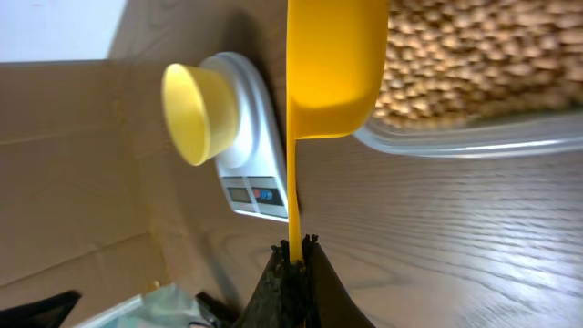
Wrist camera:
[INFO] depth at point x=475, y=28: 14 centimetres
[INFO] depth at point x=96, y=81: 97 centimetres
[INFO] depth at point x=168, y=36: 53 centimetres
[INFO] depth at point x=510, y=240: 19 centimetres
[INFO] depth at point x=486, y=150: 13 centimetres
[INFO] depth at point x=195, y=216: 67 centimetres
